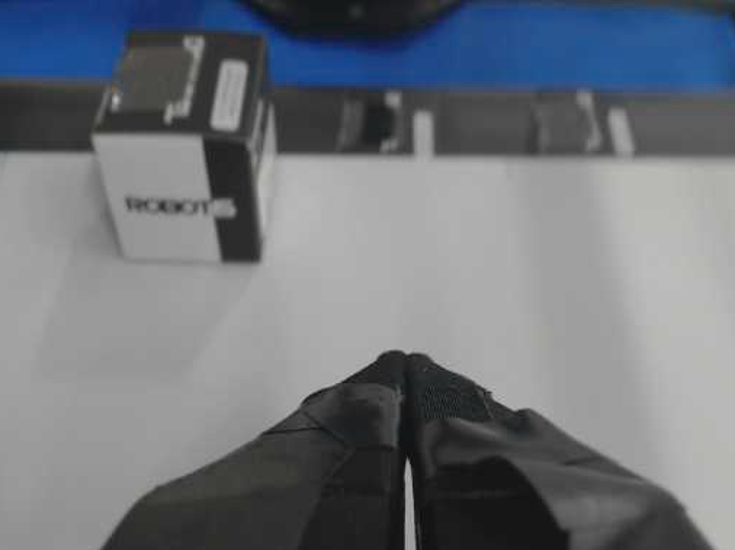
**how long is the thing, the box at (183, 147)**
77 mm, roughly.

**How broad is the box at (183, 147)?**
Close to 51 mm.

